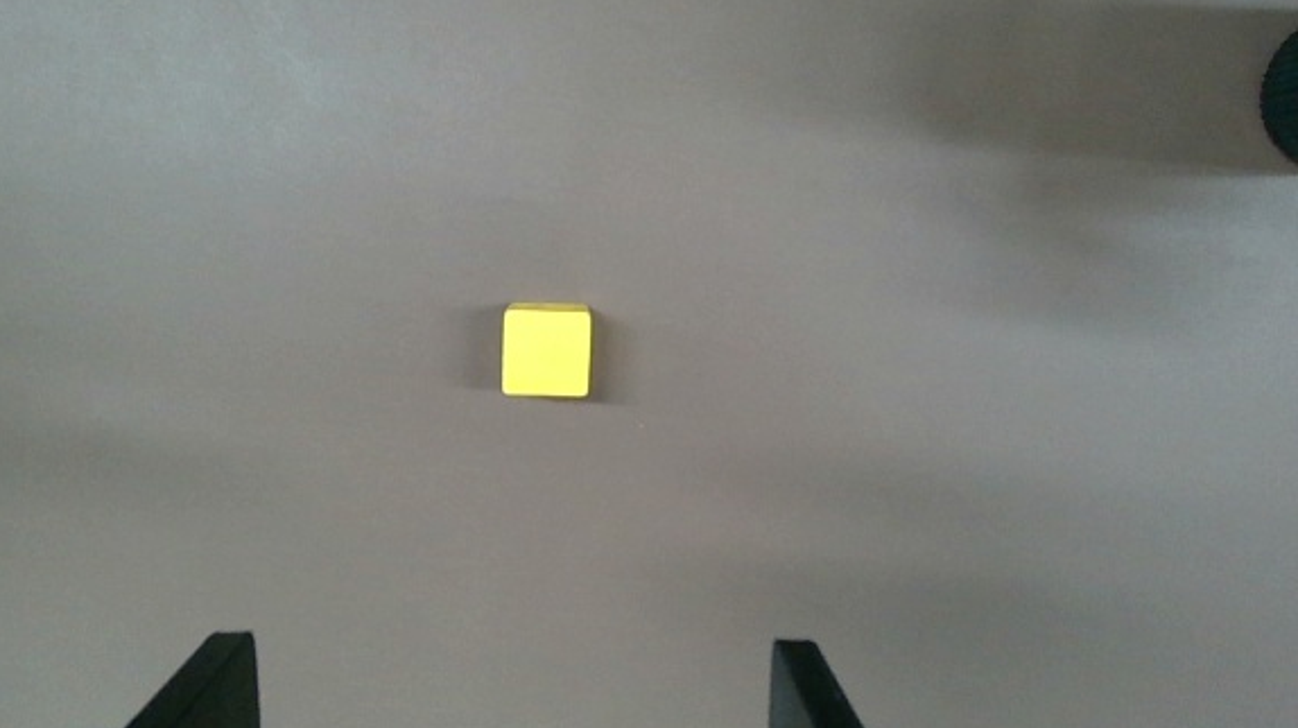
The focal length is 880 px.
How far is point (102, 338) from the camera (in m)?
0.553
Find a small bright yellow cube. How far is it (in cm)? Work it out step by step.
Pixel: (546, 338)
Opposite edges: (547, 304), (547, 396)
Size in the image = 396 - 304 = 92 px
Physical size ≈ 5.3 cm
Distance = focal length · physical size / size in the image = 880 · 5.3 / 92 = 50.7 cm
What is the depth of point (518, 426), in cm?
55.2
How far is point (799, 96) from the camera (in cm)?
51.9
